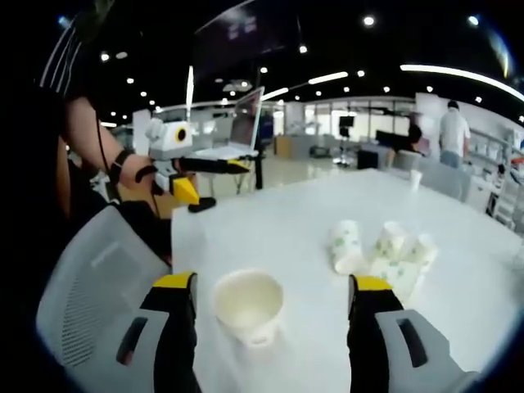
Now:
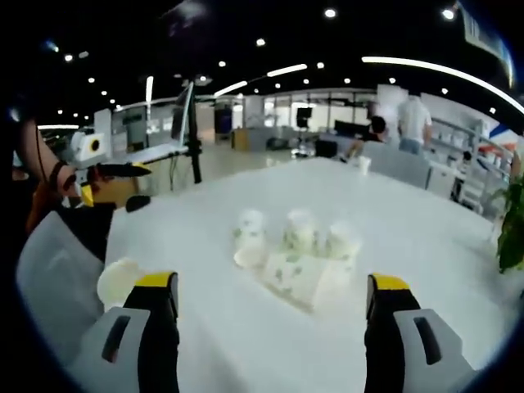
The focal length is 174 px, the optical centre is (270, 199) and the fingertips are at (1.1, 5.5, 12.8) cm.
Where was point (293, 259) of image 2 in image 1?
[394, 264]
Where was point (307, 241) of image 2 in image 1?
[399, 249]
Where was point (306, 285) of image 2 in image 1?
[406, 285]
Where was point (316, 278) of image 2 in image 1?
[413, 279]
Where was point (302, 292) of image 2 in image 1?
[402, 291]
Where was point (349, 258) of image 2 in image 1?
[428, 263]
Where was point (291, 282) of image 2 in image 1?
[395, 283]
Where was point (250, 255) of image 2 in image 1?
[352, 262]
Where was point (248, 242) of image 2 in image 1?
[351, 250]
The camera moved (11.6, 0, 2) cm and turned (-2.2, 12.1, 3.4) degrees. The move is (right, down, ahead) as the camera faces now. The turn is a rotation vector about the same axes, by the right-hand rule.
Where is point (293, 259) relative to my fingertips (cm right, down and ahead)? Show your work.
Same point in image 1: (394, 264)
Lens distortion: too large to triangulate
Estimated depth ≈ 21.8 cm
Right of the camera ≈ 3.0 cm
Down from the camera ≈ 8.0 cm
From the fingertips = (right, down, depth) − fingertips = (3.0, 8.0, 21.8) − (1.1, 5.5, 12.8) = (1.9, 2.5, 9.0) cm
Between the fingers? no
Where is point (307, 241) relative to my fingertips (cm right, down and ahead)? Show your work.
Same point in image 1: (399, 249)
Lens distortion: too large to triangulate
Estimated depth ≈ 25.9 cm
Right of the camera ≈ 5.7 cm
Down from the camera ≈ 6.6 cm
From the fingertips = (right, down, depth) − fingertips = (5.7, 6.6, 25.9) − (1.1, 5.5, 12.8) = (4.6, 1.1, 13.1) cm
Between the fingers? no
